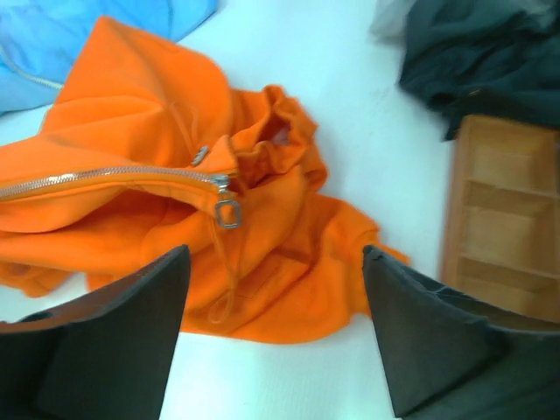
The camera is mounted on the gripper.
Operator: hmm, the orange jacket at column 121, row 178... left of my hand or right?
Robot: Left.
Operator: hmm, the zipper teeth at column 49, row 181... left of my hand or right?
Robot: Left.
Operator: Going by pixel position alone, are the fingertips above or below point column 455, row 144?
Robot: Below.
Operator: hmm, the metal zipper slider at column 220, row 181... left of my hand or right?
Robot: Left.
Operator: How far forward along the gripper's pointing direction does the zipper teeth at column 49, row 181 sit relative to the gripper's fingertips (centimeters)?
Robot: 7.9 centimeters.
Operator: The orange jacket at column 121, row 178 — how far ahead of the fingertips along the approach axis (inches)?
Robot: 3.0 inches.
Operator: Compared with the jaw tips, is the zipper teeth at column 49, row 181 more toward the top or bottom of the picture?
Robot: Top.
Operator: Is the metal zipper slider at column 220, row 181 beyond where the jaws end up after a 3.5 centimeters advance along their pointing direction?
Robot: Yes.
